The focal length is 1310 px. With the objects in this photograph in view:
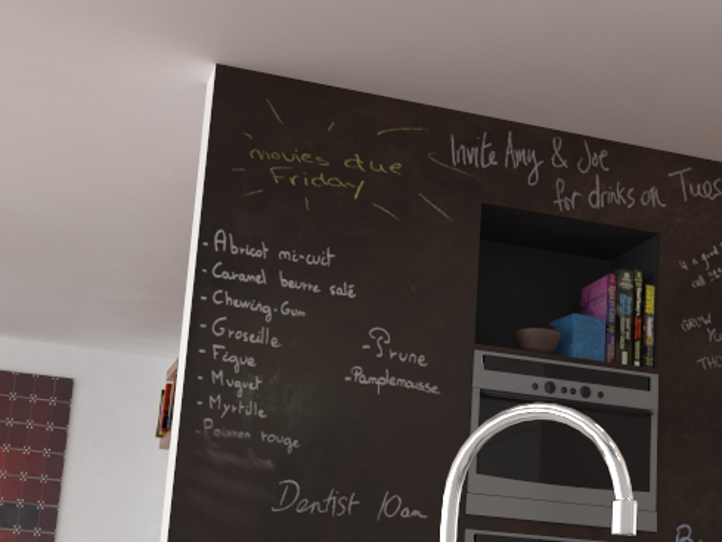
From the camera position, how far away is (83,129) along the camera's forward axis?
13.9 ft

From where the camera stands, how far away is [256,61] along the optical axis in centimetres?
364

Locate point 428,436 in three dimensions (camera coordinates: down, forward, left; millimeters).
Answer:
(454, 3573, -187)

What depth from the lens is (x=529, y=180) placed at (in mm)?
3861

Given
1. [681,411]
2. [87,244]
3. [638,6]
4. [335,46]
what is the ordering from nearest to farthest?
[638,6] < [335,46] < [681,411] < [87,244]

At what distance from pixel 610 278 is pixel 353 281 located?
81cm

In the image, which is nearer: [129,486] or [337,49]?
[337,49]

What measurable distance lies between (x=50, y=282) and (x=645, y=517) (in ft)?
10.9

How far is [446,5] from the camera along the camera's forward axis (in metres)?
3.25

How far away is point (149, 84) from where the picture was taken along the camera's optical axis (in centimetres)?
385

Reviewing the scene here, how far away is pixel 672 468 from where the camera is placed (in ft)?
12.3

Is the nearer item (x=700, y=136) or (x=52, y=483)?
(x=700, y=136)

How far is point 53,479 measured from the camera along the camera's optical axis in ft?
23.4

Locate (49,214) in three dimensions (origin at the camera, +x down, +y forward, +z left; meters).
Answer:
(-0.21, 5.10, 1.19)

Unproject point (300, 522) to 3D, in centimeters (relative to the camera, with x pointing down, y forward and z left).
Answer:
(66, 341, 16)

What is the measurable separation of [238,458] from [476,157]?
1.13 m

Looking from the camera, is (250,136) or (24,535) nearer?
(250,136)

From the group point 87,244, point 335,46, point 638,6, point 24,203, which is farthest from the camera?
point 87,244

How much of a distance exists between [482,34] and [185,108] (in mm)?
1045

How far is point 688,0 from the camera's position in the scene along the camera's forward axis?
3.13m

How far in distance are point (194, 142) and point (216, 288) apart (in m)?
0.89

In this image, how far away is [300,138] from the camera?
3.69 meters

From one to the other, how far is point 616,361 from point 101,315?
3461 millimetres
